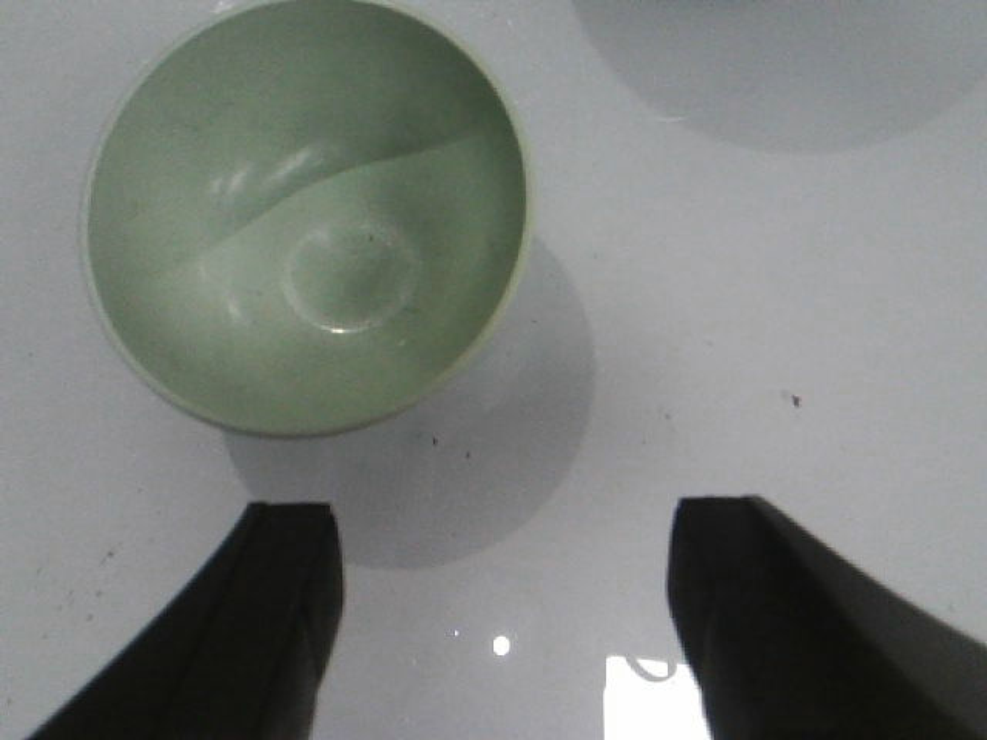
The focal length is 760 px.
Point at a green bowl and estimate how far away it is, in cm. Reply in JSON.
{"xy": [306, 207], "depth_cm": 29.0}
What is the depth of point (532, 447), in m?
0.265
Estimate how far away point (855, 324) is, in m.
0.266
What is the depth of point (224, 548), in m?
0.099
